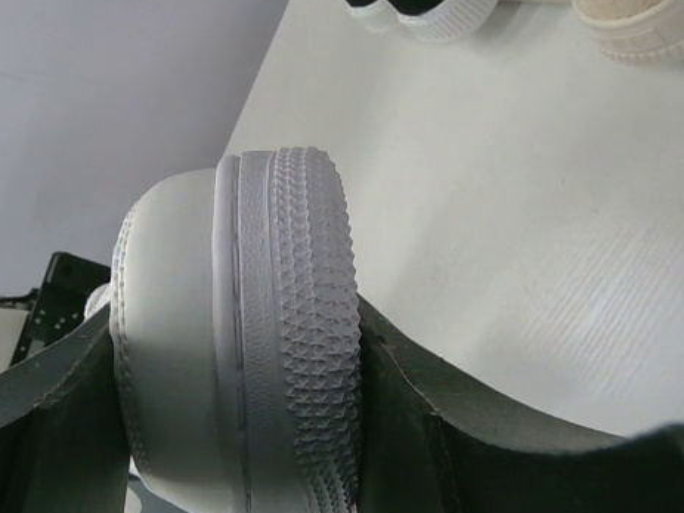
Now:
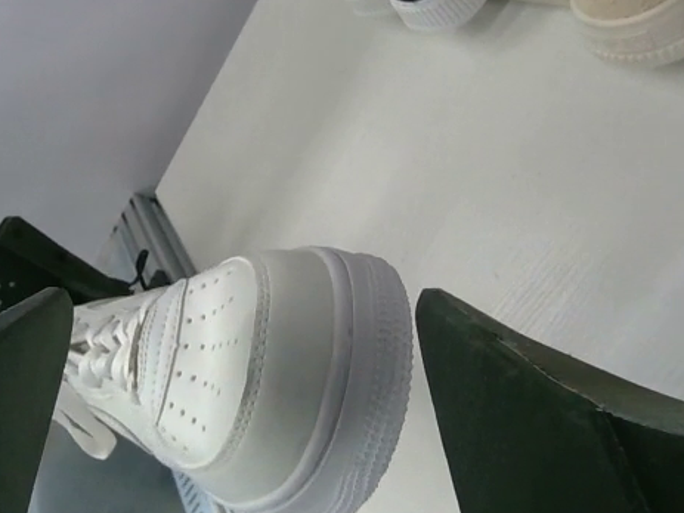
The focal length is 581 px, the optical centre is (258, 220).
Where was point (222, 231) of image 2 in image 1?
hidden
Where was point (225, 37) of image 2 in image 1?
[252, 60]
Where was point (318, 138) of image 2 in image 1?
[343, 155]
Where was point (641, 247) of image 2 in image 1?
[673, 254]
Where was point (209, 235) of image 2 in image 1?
hidden
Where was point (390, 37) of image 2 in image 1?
[407, 49]
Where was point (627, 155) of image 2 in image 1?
[652, 156]
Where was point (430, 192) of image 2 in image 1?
[455, 205]
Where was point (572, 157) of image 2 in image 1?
[595, 161]
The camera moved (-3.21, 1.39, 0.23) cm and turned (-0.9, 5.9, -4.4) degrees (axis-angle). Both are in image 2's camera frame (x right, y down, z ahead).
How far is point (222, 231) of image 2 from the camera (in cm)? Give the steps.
Match in image 1: hidden, so can't triangulate
Estimated depth: about 72.8 cm
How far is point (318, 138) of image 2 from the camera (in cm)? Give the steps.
Match in image 1: (343, 155)
Lens distortion: small
Without the rotation = (343, 155) rotated by (0.9, -5.9, 4.4) degrees = (288, 151)
Disparity in x = 288 - 318 = -30 px
Pixels from centre = 288 - 258 = 30 px
Depth = (focal length * move right - pixels from centre * move ahead) / disparity = (581 * (-3.21) - 30 * 0.23) / (-30) = (-1865.01 - 6.9) / (-30) = -1871.91 / (-30) = 62.4 cm
